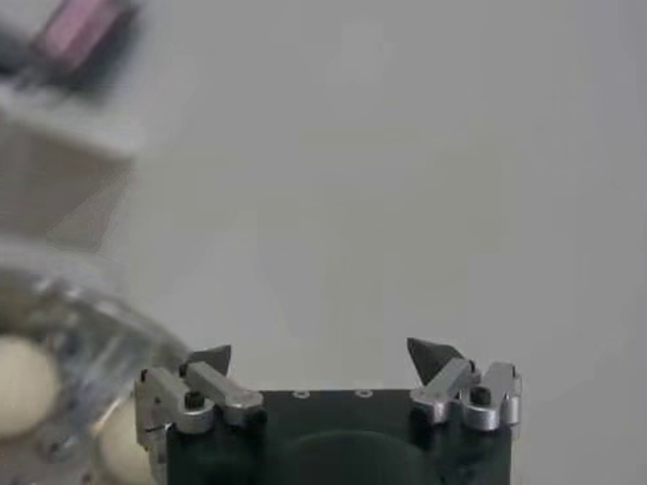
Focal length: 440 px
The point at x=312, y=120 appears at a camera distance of 66.4 centimeters.
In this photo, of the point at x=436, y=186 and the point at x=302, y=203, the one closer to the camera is the point at x=436, y=186.
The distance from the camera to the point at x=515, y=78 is 52.5 centimeters.
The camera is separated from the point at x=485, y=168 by 51.7 centimeters.
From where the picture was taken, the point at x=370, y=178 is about 59.1 centimeters away.
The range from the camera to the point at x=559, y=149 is 48.2 centimeters.
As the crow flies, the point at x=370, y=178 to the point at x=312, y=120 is 14.7 centimeters.
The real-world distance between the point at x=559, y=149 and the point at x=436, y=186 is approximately 13.5 centimeters.
